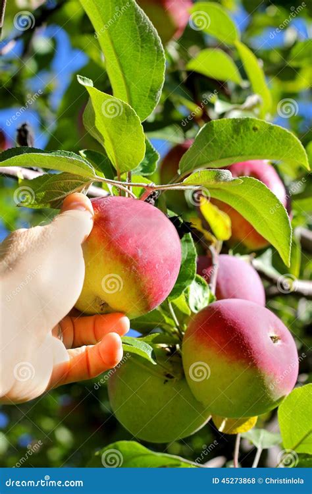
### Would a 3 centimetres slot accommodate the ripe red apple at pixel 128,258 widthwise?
no

